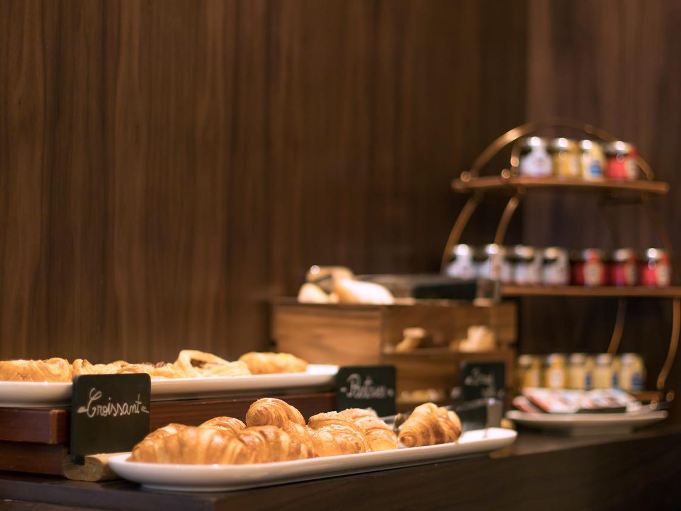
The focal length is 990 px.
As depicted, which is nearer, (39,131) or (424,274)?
(39,131)

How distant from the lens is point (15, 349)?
1.70m

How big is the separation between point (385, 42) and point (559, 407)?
3.38ft

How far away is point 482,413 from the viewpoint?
1883 mm

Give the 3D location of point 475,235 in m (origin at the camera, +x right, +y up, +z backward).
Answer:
(0.39, 0.06, -2.92)

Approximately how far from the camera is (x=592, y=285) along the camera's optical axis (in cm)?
268

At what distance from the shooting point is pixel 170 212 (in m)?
2.00

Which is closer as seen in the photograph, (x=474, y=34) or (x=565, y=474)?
(x=565, y=474)

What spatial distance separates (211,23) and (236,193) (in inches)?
14.3

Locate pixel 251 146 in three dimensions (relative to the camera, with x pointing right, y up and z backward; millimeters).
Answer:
(-196, 242, -2205)

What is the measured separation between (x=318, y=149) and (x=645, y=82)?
121 cm

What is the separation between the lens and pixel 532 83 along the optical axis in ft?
10.4

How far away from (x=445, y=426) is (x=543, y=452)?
0.35 metres

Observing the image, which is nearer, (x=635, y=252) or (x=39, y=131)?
(x=39, y=131)

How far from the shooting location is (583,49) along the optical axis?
3.13 metres

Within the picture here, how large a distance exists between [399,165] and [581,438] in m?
0.86

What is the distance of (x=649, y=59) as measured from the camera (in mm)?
3037

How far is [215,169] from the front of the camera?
6.92 feet

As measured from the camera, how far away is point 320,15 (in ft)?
7.91

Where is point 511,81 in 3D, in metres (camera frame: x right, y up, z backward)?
(0.53, 0.54, -3.09)

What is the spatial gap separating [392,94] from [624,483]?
1.13 m

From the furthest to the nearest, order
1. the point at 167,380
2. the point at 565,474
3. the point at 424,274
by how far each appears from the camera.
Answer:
the point at 424,274 → the point at 565,474 → the point at 167,380

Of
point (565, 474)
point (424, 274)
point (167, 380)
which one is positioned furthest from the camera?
point (424, 274)
